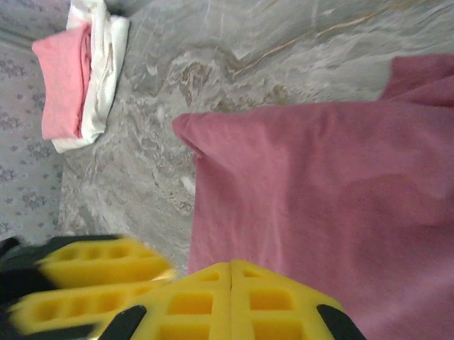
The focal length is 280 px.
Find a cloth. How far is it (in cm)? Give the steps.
Pixel: (64, 53)
Edges: (61, 32), (61, 137)
Size in pixels = 137 - 32 = 105 px
Real size ~ 19.1 cm
Depth = focal length * real size / size in pixels = 280 * 19.1 / 105 = 50.9 cm
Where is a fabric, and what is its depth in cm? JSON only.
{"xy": [109, 28], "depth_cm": 43.8}
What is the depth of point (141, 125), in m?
0.384
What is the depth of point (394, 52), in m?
0.176
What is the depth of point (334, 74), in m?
0.202
